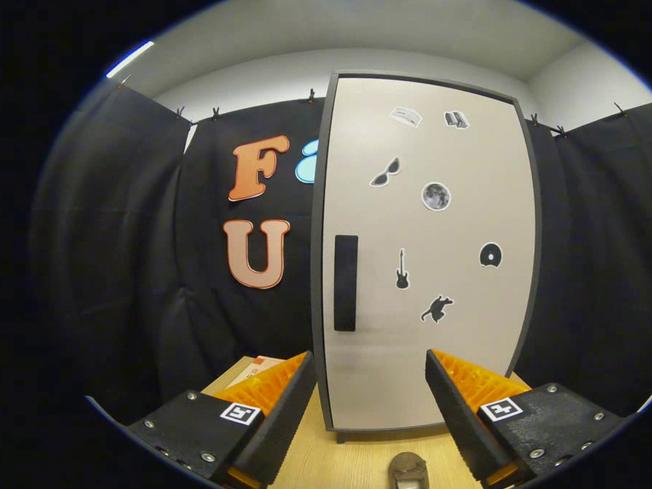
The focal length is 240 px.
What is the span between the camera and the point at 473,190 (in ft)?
0.967

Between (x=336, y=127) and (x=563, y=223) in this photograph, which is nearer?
(x=336, y=127)

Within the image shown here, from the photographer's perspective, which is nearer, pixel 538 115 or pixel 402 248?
pixel 402 248

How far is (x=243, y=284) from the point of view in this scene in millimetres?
917

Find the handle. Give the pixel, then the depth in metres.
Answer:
[345, 283], 0.299 metres

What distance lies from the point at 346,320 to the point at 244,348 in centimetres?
85.9

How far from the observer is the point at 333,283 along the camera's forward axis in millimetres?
317

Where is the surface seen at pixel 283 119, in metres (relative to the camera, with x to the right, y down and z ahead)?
(-0.211, -0.622, 0.898)

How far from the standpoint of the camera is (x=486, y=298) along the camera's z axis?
29.4 cm

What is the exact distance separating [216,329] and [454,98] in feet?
4.007

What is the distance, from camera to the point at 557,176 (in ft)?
2.305

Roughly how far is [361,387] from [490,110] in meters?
0.607

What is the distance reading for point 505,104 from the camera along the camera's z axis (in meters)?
0.280

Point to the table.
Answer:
(333, 471)

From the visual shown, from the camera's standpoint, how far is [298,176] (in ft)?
2.857

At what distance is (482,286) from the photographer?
0.295 metres

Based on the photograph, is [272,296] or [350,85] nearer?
[350,85]

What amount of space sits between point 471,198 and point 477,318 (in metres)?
0.214

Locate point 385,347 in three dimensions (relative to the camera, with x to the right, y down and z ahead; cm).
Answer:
(8.4, 17.7, 31.6)
